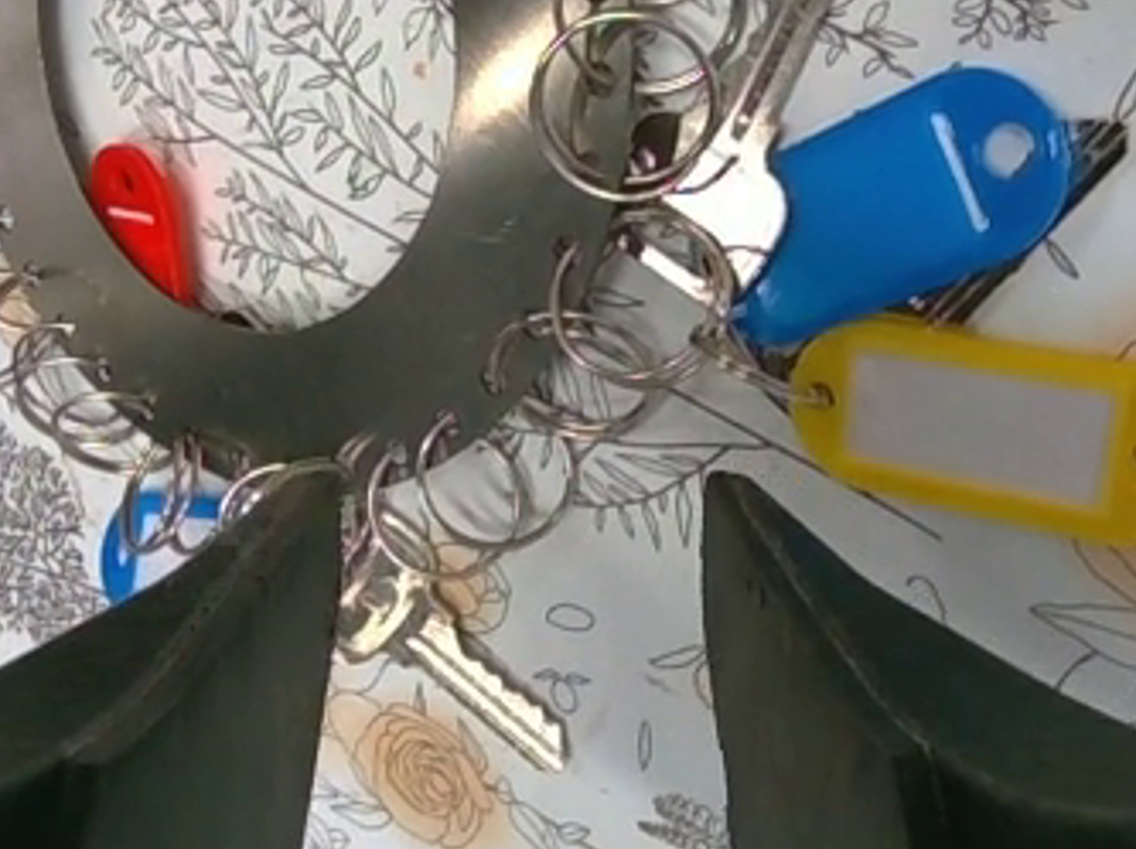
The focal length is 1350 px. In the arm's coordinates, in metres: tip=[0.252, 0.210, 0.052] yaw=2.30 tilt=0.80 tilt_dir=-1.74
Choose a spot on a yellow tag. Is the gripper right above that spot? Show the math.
Yellow tag: at (1086, 448)
Spot straight below the gripper: (681, 400)
Gap right in the picture ≈ 0.052 m
Gap up in the picture ≈ 0.004 m
Picture right, in the arm's axes = (cos(yaw), sin(yaw)) = (cos(2.30), sin(2.30)) = (-0.666, 0.746)
Picture up, in the arm's axes = (-sin(yaw), cos(yaw)) = (-0.746, -0.666)
Move = gap right × picture right + gap up × picture up = 0.052 × (-0.666, 0.746) + 0.004 × (-0.746, -0.666) = (-0.038, 0.036) m
Goal = tip + move = (0.252, 0.210) + (-0.038, 0.036) = (0.214, 0.246) m
Distance to move = √((-0.038)² + 0.036²) = 0.052 m
Lined up (within 0.02 m)? 0.052 ≥ 0.02, so no
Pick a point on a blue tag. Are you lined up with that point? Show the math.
Blue tag: at (933, 185)
Spot straight below the gripper: (681, 400)
Gap right in the picture ≈ 0.033 m
Gap up in the picture ≈ 0.034 m
Picture right, in the arm's axes = (cos(yaw), sin(yaw)) = (cos(2.30), sin(2.30)) = (-0.666, 0.746)
Picture up, in the arm's axes = (-sin(yaw), cos(yaw)) = (-0.746, -0.666)
Move = gap right × picture right + gap up × picture up = 0.033 × (-0.666, 0.746) + 0.034 × (-0.746, -0.666) = (-0.047, 0.002) m
Goal = tip + move = (0.252, 0.210) + (-0.047, 0.002) = (0.205, 0.212) m
Distance to move = √((-0.047)² + 0.002²) = 0.047 m
Lined up (within 0.02 m)? 0.047 ≥ 0.02, so no
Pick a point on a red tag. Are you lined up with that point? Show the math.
Red tag: at (131, 192)
Spot straight below the gripper: (681, 400)
Gap right in the picture ≈ -0.102 m
Gap up in the picture ≈ 0.019 m
Picture right, in the arm's axes = (cos(yaw), sin(yaw)) = (cos(2.30), sin(2.30)) = (-0.666, 0.746)
Picture up, in the arm's axes = (-sin(yaw), cos(yaw)) = (-0.746, -0.666)
Move = gap right × picture right + gap up × picture up = -0.102 × (-0.666, 0.746) + 0.019 × (-0.746, -0.666) = (0.054, -0.089) m
Goal = tip + move = (0.252, 0.210) + (0.054, -0.089) = (0.306, 0.121) m
Distance to move = √(0.054² + (-0.089)²) = 0.104 m
Lined up (within 0.02 m)? 0.104 ≥ 0.02, so no
